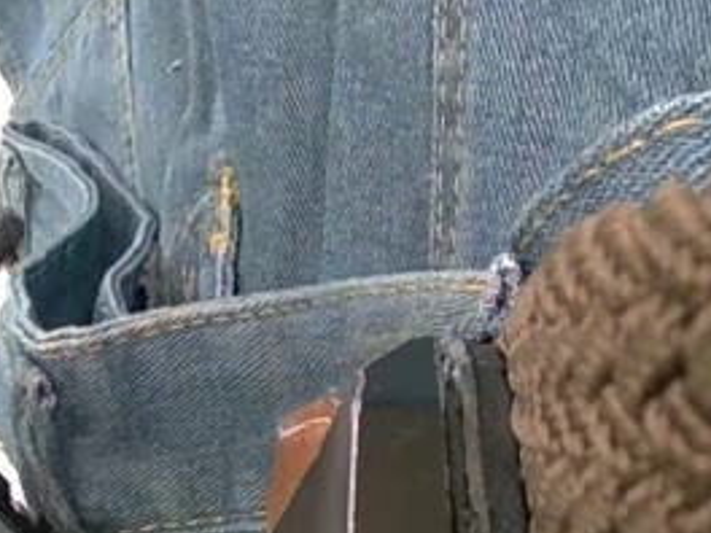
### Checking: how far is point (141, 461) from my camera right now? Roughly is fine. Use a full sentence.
Point (141, 461) lies at roughly 171 mm from the camera.

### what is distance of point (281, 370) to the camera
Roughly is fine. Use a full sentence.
The camera depth at point (281, 370) is 152 mm.

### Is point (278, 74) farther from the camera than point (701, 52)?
yes

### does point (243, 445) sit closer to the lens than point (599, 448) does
no

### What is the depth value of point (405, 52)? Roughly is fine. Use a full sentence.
The range from the camera to point (405, 52) is 151 mm.

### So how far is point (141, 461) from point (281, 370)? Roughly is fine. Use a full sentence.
Point (141, 461) and point (281, 370) sit about 35 mm from each other.

